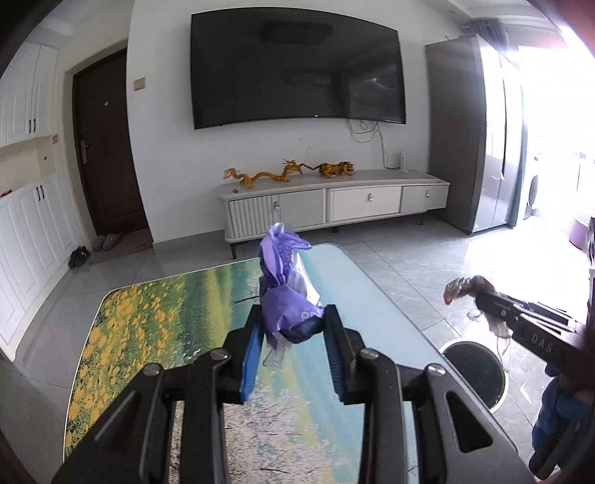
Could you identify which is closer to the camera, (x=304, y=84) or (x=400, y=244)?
(x=304, y=84)

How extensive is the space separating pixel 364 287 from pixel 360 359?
13.68 inches

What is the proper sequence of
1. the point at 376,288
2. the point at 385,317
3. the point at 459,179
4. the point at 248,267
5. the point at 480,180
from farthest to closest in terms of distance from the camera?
1. the point at 459,179
2. the point at 480,180
3. the point at 248,267
4. the point at 376,288
5. the point at 385,317

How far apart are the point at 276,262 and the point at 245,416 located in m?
0.214

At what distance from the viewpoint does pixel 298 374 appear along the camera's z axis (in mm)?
264

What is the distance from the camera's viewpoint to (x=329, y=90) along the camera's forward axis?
49.88 inches

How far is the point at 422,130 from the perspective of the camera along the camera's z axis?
1648 millimetres

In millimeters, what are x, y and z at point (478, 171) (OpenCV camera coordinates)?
(1463, -632, 1293)

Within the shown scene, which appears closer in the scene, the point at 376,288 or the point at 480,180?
the point at 376,288

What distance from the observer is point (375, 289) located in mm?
399

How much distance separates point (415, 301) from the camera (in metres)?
0.985

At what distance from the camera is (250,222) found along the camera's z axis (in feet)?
4.388

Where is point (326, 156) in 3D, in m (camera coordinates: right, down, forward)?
(0.234, -0.681, 1.549)

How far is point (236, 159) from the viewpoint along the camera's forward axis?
1.386 meters

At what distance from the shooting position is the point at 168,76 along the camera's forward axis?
998mm

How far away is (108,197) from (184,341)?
7.586ft

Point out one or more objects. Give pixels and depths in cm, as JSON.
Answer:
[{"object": "table", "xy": [148, 335], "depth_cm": 31.6}]

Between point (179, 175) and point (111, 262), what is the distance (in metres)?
1.002
